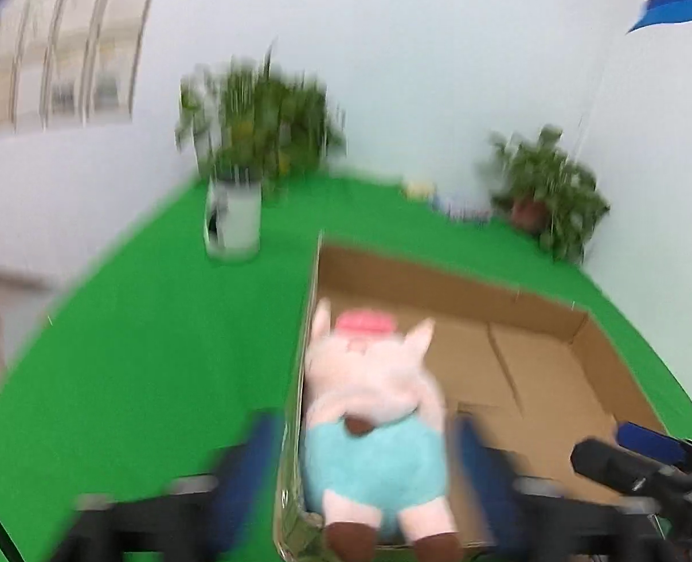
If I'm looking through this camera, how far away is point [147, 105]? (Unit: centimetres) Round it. 98
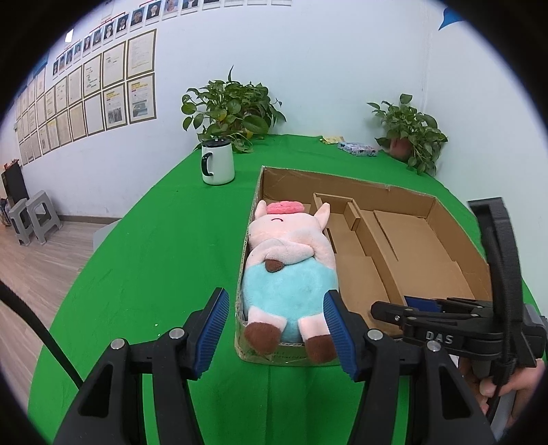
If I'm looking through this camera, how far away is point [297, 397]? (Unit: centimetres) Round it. 17
